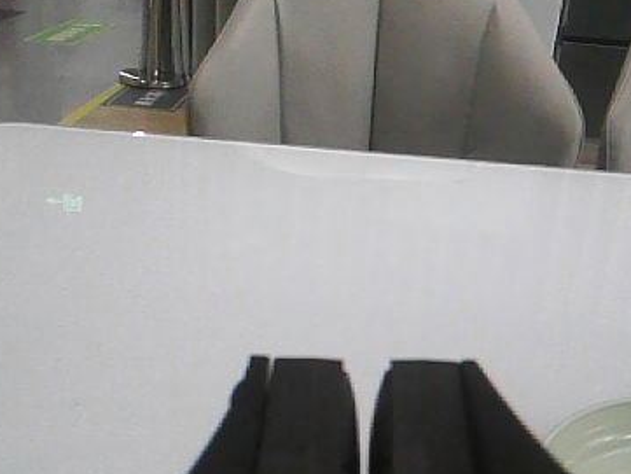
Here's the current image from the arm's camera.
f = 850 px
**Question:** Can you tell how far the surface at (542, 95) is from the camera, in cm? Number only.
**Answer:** 105.1

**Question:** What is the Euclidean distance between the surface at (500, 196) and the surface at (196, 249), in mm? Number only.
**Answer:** 299

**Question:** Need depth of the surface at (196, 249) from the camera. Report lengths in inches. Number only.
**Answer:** 25.3

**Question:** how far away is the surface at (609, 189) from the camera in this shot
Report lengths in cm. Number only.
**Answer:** 82.2

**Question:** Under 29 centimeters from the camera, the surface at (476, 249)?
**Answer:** No.

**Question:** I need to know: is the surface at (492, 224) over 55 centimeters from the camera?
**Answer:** Yes.

